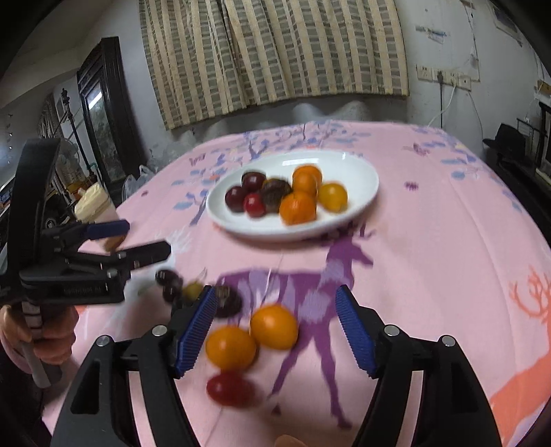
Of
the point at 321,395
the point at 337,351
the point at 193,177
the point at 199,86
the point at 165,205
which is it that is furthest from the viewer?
the point at 199,86

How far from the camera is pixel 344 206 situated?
251 millimetres

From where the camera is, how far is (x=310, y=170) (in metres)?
0.298

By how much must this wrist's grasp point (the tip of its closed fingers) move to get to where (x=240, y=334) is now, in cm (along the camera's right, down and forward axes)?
(-2.7, 3.6, 1.1)

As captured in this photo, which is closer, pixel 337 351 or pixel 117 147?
pixel 337 351

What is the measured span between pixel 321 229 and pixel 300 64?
3.242 feet

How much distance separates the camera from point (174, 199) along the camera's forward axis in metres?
0.416

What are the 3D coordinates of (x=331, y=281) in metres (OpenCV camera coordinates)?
(0.051, 0.045, 0.191)

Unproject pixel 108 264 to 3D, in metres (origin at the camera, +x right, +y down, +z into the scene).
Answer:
(-0.107, 0.019, 0.103)

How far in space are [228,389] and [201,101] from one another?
1.334 meters

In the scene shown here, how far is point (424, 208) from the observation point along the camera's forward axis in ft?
0.767

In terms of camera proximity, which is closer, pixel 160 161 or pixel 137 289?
pixel 137 289

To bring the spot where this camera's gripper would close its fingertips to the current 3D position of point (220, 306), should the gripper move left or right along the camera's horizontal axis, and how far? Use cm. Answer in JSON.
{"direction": "left", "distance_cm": 5.1}

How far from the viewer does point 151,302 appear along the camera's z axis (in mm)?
214

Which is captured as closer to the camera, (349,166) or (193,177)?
(349,166)

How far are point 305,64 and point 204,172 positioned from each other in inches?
28.82

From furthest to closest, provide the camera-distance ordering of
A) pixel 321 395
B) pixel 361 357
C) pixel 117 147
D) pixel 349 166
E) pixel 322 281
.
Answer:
1. pixel 117 147
2. pixel 349 166
3. pixel 322 281
4. pixel 321 395
5. pixel 361 357

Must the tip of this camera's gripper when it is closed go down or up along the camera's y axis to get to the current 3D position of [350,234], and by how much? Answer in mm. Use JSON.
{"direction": "up", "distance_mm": 36}

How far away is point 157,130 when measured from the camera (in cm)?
126.2

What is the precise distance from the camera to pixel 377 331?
0.073 meters

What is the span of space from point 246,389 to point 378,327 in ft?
0.333

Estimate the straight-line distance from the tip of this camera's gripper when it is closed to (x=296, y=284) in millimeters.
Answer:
71

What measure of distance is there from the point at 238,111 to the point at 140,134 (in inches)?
36.15

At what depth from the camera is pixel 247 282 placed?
0.211 meters

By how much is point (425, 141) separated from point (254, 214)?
0.493 meters

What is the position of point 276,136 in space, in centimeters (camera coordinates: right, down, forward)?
(-0.2, -29.5, 59.4)

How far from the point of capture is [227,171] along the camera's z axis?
1.534 ft
